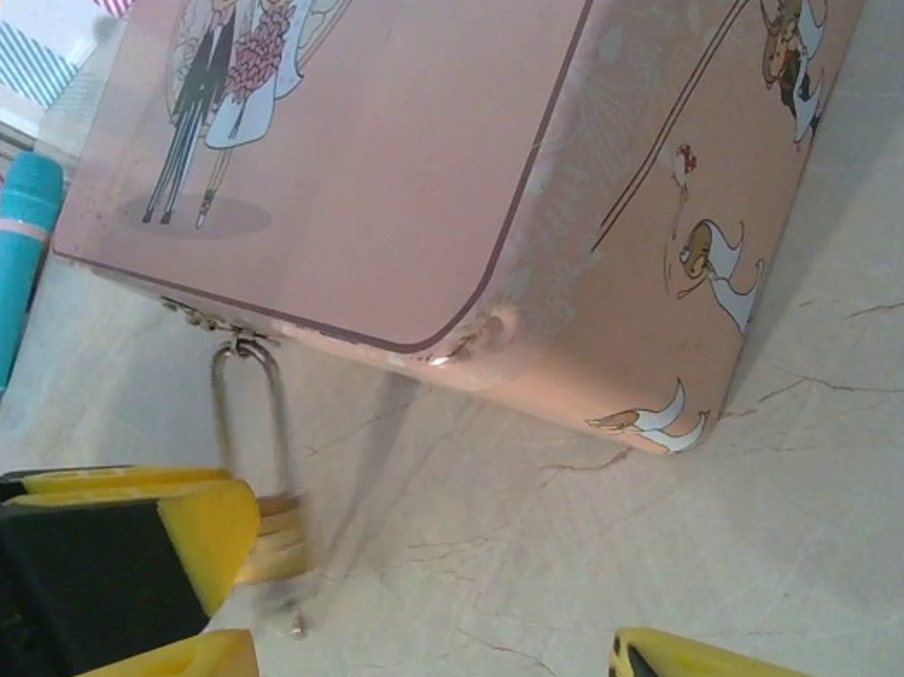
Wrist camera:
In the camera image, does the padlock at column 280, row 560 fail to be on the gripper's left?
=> no
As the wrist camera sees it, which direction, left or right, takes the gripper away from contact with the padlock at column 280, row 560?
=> right
